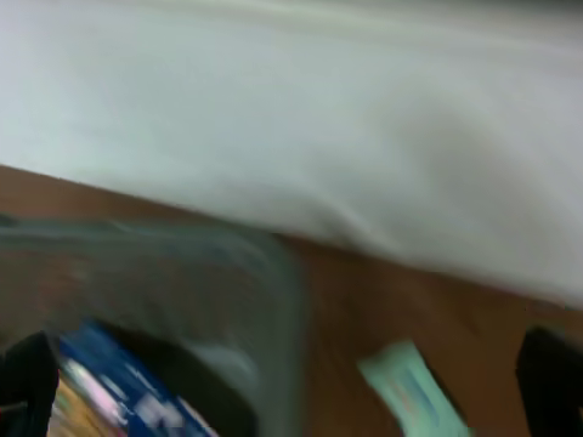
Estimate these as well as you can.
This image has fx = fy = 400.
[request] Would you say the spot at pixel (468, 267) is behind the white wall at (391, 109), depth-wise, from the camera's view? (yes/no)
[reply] yes
